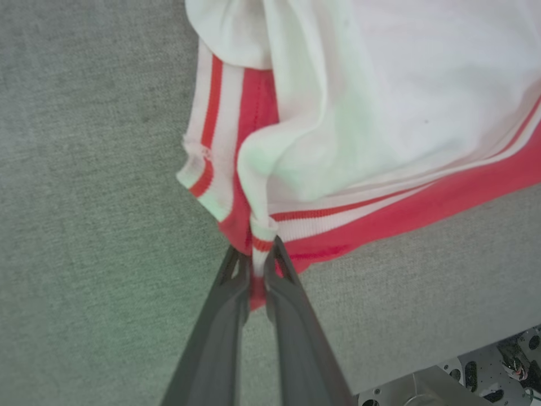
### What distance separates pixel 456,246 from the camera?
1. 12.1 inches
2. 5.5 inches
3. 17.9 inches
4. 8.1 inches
2.

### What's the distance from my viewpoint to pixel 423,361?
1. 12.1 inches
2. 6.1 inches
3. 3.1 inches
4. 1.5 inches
2.

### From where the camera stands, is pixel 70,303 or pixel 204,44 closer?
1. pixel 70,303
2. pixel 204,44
2.

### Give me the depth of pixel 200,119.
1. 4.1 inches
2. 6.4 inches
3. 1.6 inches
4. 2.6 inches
1.

